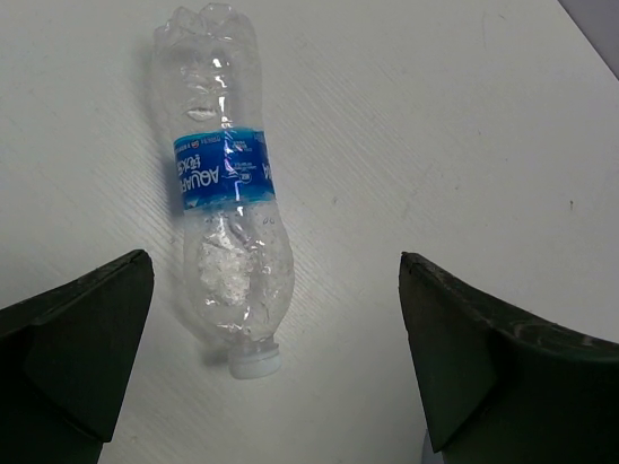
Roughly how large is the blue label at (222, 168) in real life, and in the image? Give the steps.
Physical span: about 5.3 cm
Edge pixels: (179, 175), (268, 161)
Apparent span = sqrt((268 - 179)^2 + (175 - 161)^2) = 90 px
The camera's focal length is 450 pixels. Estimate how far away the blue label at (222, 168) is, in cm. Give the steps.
Distance from the camera = focal length * physical span / apparent span = 450 * 5.3 / 90 = 26.5 cm
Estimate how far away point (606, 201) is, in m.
0.449
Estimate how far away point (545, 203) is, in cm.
41.8
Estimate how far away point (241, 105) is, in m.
0.264
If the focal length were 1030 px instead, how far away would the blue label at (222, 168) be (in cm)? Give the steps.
Distance from the camera = focal length * physical span / apparent span = 1030 * 5.3 / 90 = 60.7 cm
